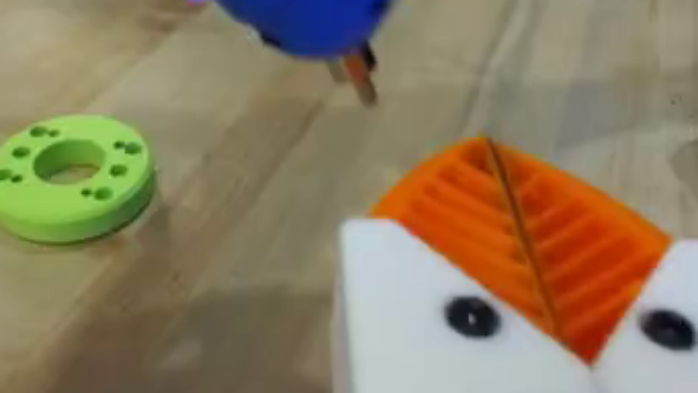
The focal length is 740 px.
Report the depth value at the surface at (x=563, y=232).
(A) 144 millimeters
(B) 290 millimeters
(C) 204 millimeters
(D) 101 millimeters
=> A
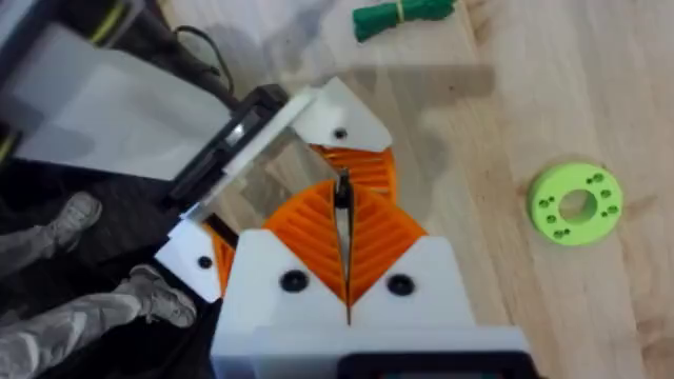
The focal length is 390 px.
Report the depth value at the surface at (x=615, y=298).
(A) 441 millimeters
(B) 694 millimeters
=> A
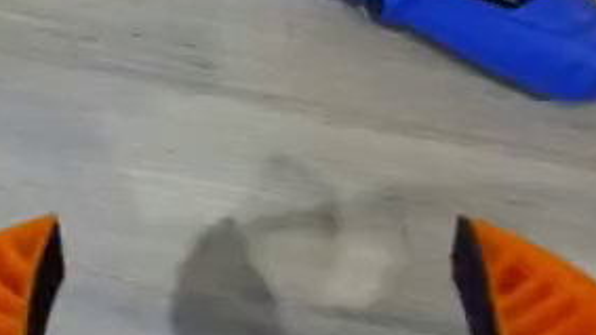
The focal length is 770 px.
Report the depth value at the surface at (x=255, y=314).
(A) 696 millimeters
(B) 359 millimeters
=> B
